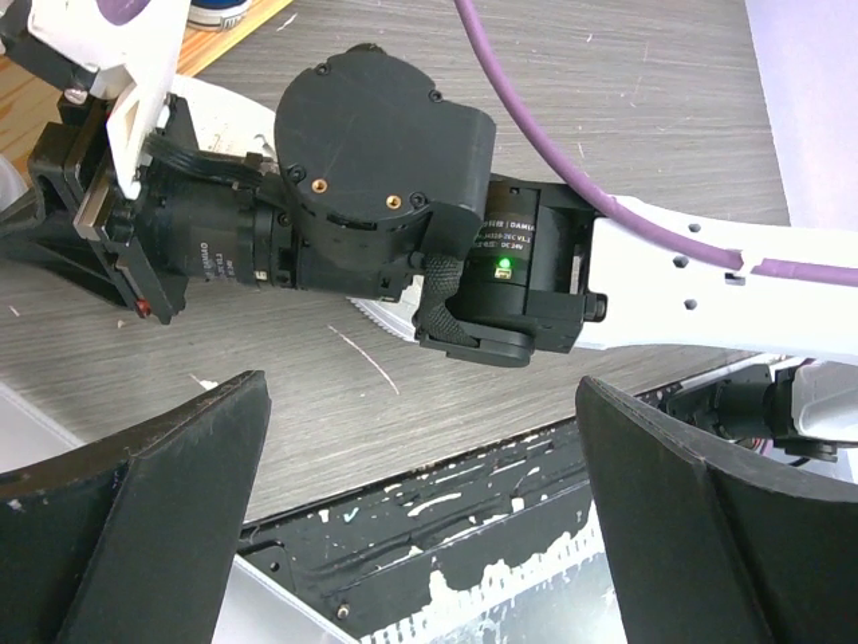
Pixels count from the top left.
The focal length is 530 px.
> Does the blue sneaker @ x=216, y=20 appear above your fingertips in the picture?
yes
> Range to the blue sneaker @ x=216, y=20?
approximately 36.1 centimetres
